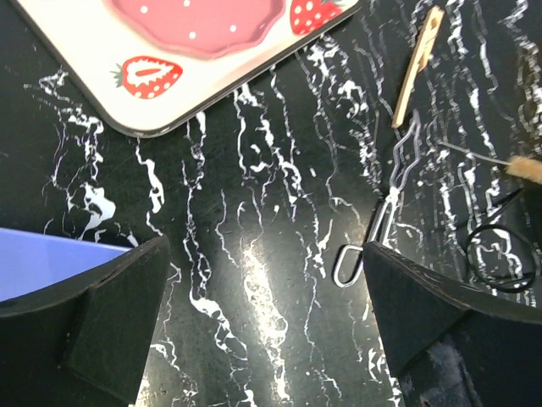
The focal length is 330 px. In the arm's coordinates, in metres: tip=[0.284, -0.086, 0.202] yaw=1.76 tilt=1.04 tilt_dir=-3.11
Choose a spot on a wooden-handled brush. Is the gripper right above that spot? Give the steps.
Wooden-handled brush: at (522, 167)
Where the gripper would land: (218, 252)
Gap right in the image ≈ 0.393 m
Gap up in the image ≈ 0.117 m
Image right, in the arm's axes = (cos(yaw), sin(yaw)) = (cos(1.76), sin(1.76)) = (-0.188, 0.982)
Image up, in the arm's axes = (-sin(yaw), cos(yaw)) = (-0.982, -0.188)
Move = gap right × image right + gap up × image up = 0.393 × (-0.188, 0.982) + 0.117 × (-0.982, -0.188) = (-0.189, 0.364) m
New position = tip + move = (0.284, -0.086) + (-0.189, 0.364) = (0.095, 0.278) m
Length of the move = √((-0.189)² + 0.364²) = 0.410 m
Lined up (within 0.02 m)? 0.410 ≥ 0.02, so no
